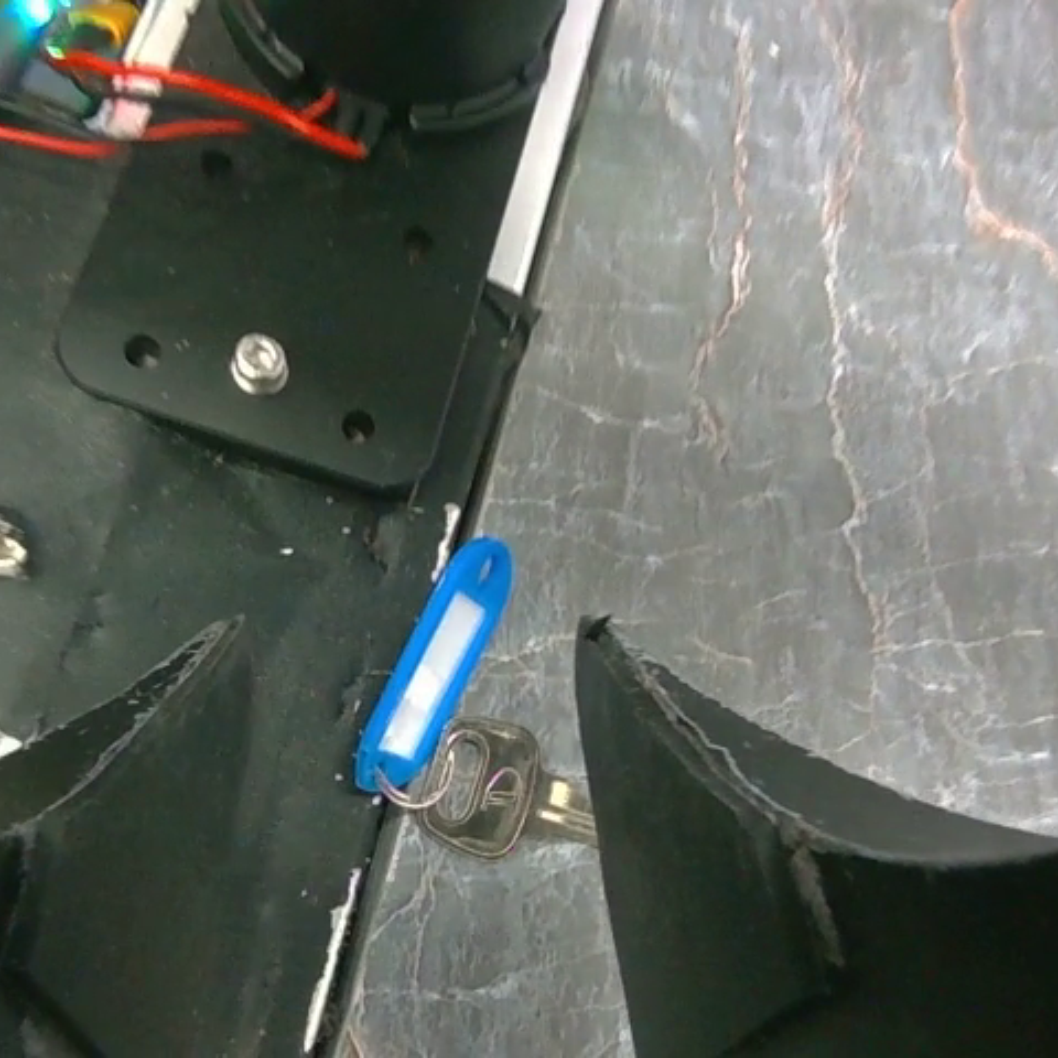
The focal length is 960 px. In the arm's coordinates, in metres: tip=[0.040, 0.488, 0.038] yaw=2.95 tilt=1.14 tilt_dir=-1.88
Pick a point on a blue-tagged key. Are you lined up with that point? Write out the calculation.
Blue-tagged key: at (470, 596)
Going straight down, the gripper lands at: (377, 656)
Gap right in the picture ≈ 0.014 m
Gap up in the picture ≈ 0.010 m
Picture right, in the arm's axes = (cos(yaw), sin(yaw)) = (cos(2.95), sin(2.95)) = (-0.982, 0.190)
Picture up, in the arm's axes = (-sin(yaw), cos(yaw)) = (-0.190, -0.982)
Move = gap right × picture right + gap up × picture up = 0.014 × (-0.982, 0.190) + 0.010 × (-0.190, -0.982) = (-0.016, -0.007) m
Goal = tip + move = (0.040, 0.488) + (-0.016, -0.007) = (0.024, 0.481) m
Distance to move = √((-0.016)² + (-0.007)²) = 0.017 m
Lined up (within 0.02 m)? 0.017 < 0.02, so yes
